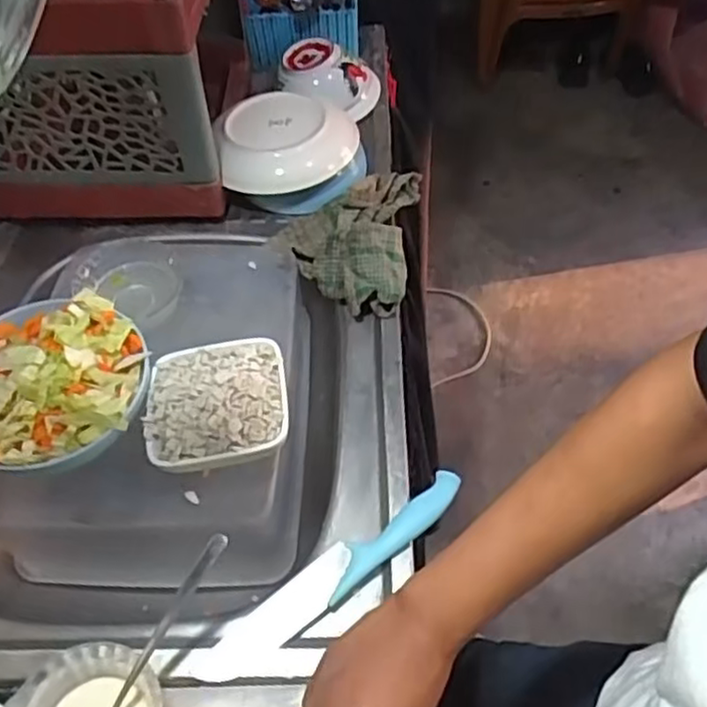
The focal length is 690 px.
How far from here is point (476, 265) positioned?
2005 mm

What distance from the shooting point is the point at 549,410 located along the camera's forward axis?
1682 mm

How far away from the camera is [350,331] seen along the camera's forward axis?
0.745 m

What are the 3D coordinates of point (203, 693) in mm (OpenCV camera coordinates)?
(-115, 261, 544)

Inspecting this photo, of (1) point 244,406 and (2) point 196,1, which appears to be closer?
(1) point 244,406

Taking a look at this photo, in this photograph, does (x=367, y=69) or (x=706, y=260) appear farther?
(x=706, y=260)

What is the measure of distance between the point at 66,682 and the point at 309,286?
468mm

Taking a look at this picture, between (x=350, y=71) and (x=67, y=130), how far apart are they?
0.413m

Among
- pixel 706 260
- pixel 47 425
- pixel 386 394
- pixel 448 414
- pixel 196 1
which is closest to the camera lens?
pixel 47 425

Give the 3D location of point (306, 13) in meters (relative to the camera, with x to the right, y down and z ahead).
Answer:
(-0.070, -0.508, 1.004)

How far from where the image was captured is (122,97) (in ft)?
2.365

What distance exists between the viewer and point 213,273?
0.780 m

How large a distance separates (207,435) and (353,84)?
60.7 centimetres

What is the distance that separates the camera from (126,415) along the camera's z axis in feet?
1.904

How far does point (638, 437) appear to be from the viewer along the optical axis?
1.344 feet

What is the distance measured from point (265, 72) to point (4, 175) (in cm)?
43.6

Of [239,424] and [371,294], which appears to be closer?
[239,424]

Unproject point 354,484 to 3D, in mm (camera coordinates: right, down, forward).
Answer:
(2, 121, 647)

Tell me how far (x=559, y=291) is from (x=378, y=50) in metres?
1.029

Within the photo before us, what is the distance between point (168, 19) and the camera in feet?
2.124

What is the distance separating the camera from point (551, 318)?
186.5 cm

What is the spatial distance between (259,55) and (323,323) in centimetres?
47.7

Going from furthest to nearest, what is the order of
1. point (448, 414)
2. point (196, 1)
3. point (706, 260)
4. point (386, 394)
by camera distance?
point (706, 260)
point (448, 414)
point (196, 1)
point (386, 394)
